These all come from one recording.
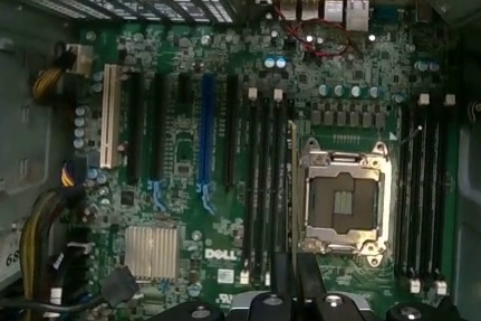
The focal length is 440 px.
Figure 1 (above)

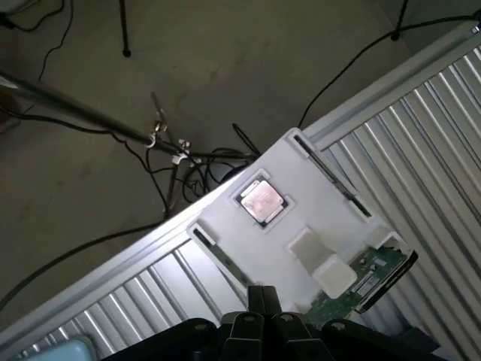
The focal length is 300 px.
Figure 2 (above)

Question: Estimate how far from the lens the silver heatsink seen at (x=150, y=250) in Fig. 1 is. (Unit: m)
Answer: roughly 0.368 m

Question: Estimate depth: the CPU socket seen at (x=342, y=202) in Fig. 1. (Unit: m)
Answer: roughly 0.363 m

